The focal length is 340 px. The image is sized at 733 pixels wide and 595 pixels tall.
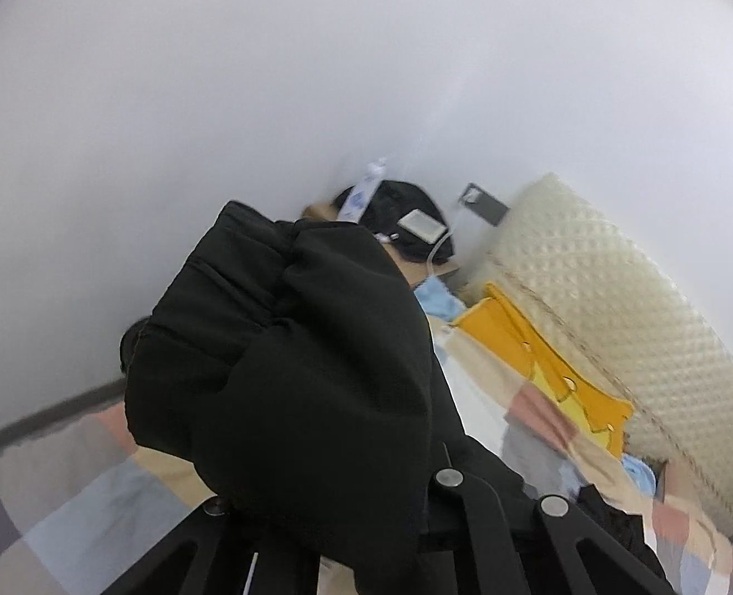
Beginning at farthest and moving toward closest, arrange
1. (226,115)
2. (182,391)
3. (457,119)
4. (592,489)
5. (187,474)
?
(457,119)
(226,115)
(592,489)
(187,474)
(182,391)

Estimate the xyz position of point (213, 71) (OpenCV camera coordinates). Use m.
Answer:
(-0.289, -0.426, 0.486)

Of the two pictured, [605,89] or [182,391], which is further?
[605,89]

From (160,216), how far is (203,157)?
156 mm

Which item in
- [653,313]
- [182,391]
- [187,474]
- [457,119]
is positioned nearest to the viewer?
[182,391]

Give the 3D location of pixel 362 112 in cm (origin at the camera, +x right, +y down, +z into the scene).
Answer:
(-1.7, -52.8, 86.8)

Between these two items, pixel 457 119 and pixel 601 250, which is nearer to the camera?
pixel 601 250

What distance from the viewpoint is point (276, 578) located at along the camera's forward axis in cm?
4.6

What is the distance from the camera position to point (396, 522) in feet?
0.20

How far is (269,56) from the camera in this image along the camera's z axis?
543mm

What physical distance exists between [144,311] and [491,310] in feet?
3.02

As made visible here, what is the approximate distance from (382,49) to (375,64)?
0.163 feet

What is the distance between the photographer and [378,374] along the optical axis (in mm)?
77

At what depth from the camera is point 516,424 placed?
61.4 cm

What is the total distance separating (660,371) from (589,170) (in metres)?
0.70

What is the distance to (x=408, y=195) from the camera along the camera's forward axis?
1187 mm

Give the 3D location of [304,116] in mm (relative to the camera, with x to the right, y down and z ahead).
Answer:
(-155, -444, 743)

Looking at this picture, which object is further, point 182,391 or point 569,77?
point 569,77

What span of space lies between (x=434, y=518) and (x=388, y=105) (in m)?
1.06

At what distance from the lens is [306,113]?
0.74 m

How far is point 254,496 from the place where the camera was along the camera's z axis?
0.06 metres

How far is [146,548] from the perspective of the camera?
0.606 feet

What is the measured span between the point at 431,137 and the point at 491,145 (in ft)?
0.76
